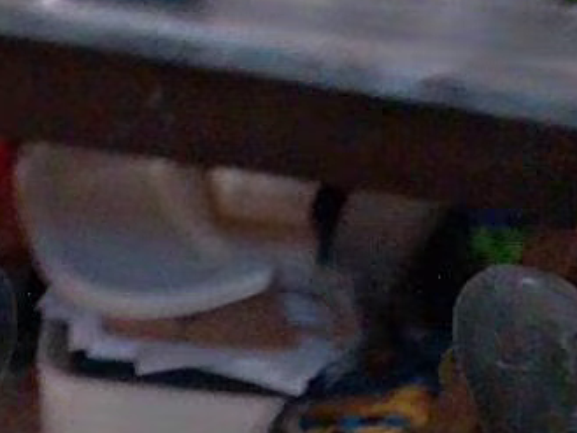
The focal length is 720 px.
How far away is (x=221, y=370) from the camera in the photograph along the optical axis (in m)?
0.822

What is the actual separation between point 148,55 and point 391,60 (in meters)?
0.138

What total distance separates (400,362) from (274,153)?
61.7 centimetres

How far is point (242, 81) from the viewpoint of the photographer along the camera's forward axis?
16.51 inches

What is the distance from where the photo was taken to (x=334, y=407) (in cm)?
94.7

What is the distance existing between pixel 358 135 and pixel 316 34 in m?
0.068

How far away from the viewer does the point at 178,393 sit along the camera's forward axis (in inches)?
31.89

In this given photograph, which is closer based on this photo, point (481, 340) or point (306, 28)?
point (481, 340)

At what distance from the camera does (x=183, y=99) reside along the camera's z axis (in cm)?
42.1

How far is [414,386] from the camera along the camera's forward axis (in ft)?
3.045

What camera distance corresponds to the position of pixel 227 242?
937 mm

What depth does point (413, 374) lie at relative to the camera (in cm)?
95.8

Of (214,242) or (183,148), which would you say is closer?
(183,148)

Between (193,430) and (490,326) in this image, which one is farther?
(193,430)

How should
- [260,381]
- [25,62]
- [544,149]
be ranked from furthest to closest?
[260,381] → [544,149] → [25,62]

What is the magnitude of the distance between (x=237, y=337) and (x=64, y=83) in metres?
0.499

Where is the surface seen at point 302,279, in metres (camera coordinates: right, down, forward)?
(0.017, 0.086, 0.974)

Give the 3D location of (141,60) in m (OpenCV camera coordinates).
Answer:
(-0.083, -0.087, 0.400)

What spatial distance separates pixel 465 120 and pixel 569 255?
0.154 meters

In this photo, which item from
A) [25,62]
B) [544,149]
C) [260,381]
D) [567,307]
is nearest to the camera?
[567,307]

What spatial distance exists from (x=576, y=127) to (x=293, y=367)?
0.477 metres

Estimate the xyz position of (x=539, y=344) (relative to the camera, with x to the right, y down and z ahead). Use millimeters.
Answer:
(28, 15, 85)

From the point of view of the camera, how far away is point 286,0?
18.70 inches
